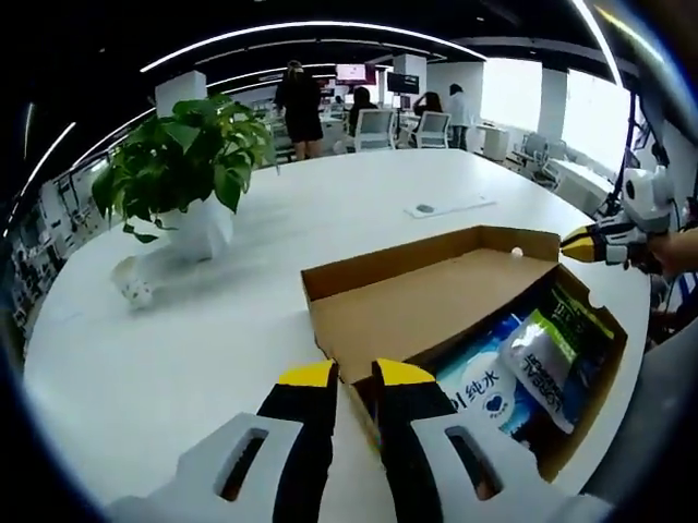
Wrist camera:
Q: In the actual world, the soft packs @ 540,354 is how far from the shoe box @ 436,289 (mm)?
A: It's about 138 millimetres.
Q: How much farther into the scene does the spot at 436,131 lie than the soft packs @ 540,354 (mm)?
A: 2471 millimetres, approximately.
Q: Checking: how far is the spot at 303,144 from my camera right now (mm)?
A: I'd estimate 2426 millimetres.
Q: Give the 3D distance separating the spot at 303,144 and the spot at 529,272. Answer in mm.
A: It's about 2731 millimetres.
Q: Which one is closer up, the shoe box @ 436,289 or the spot at 343,209?
A: The closer one is the shoe box @ 436,289.
Q: Based on this photo, what's the distance between the spot at 260,311 and the spot at 436,131 (mm)?
A: Estimated: 3177 millimetres.
Q: Tell me the distance from the viewpoint to the spot at 336,263. Answer in mm.
A: 277 millimetres from the camera.
